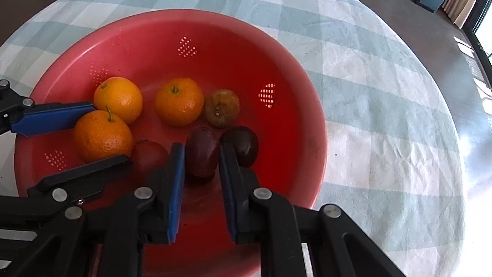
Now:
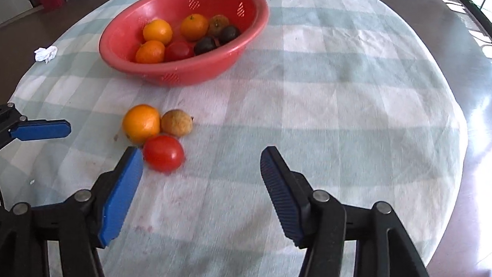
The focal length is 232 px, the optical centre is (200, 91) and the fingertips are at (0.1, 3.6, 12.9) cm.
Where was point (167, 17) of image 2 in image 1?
[139, 66]
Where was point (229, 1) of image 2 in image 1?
[246, 65]
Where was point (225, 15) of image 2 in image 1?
[236, 93]
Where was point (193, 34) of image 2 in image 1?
[176, 118]
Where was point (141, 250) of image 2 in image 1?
out of view
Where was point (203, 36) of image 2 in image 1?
[194, 122]
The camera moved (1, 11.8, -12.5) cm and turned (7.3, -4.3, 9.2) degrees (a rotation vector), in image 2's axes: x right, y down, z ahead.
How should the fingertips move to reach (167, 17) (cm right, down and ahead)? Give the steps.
Same point in image 1: (139, 66)
Lens distortion: small
With the camera's turn undone = (139, 66) rotated by (-7.3, 4.3, -9.2) degrees = (157, 104)
Disparity in y = 104 − 17 = 87 px
Pixels from centre = 104 − 91 = 13 px
Depth = (focal length × move down − pixels from centre × move ahead) / disparity = (232 × 11.8 − 13 × (-12.5)) / 87 = (2737.6 − (-162.5)) / 87 = 2900.1 / 87 = 33.3 cm
Right of the camera ≈ -5.0 cm
Down from the camera ≈ -11.1 cm
From the fingertips = (right, down, depth) − fingertips = (-5.0, -11.1, 33.3) − (0.1, 3.6, 12.9) = (-5.1, -14.7, 20.4) cm
Between the fingers? no
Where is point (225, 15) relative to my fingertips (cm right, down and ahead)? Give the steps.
Same point in image 1: (236, 93)
Lens distortion: small
With the camera's turn undone = (236, 93) rotated by (-7.3, 4.3, -9.2) degrees = (257, 116)
Disparity in y = 116 − 15 = 101 px
Pixels from centre = 116 − 91 = 25 px
Depth = (focal length × move down − pixels from centre × move ahead) / disparity = (232 × 11.8 − 25 × (-12.5)) / 101 = (2737.6 − (-312.5)) / 101 = 3050.1 / 101 = 30.2 cm
Right of the camera ≈ 3.4 cm
Down from the camera ≈ -10.4 cm
From the fingertips = (right, down, depth) − fingertips = (3.4, -10.4, 30.2) − (0.1, 3.6, 12.9) = (3.3, -14.0, 17.3) cm
Between the fingers? no
